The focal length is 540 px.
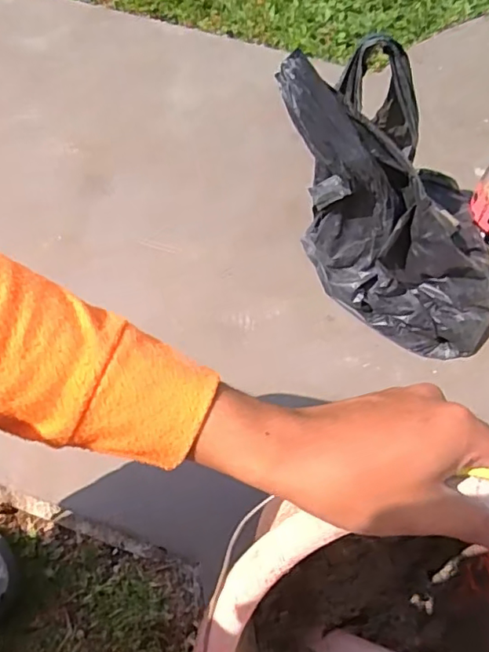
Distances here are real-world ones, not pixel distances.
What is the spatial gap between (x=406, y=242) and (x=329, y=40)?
52.2 cm

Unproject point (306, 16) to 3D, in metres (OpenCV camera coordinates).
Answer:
(0.110, -0.549, 0.960)

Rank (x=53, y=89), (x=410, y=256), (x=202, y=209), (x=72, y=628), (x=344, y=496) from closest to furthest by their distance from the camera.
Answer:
(x=344, y=496) → (x=72, y=628) → (x=410, y=256) → (x=202, y=209) → (x=53, y=89)

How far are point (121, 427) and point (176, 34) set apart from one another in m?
0.87

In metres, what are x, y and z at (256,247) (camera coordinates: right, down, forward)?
(0.015, -0.102, 0.702)

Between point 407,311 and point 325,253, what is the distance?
0.12 m

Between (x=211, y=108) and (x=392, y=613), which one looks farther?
(x=211, y=108)

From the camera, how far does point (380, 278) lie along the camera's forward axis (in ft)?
2.02

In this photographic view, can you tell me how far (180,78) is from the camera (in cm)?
85.5

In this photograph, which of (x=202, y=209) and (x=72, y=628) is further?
(x=202, y=209)

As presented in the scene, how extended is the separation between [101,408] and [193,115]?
67.5cm

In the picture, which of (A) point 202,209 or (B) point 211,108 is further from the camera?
(B) point 211,108

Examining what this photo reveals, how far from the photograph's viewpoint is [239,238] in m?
0.71

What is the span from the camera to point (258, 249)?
70.1 cm

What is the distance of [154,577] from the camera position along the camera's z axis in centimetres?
53.9

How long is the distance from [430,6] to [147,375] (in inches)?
39.94

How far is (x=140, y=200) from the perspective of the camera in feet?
2.40

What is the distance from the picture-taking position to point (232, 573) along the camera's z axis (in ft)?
0.95

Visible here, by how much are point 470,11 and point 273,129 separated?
19.31 inches

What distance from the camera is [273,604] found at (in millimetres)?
408

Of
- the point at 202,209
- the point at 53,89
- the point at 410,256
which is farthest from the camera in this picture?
the point at 53,89

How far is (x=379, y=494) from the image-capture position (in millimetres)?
248

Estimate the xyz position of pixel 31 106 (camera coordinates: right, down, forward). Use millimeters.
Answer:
(-318, -328, 812)
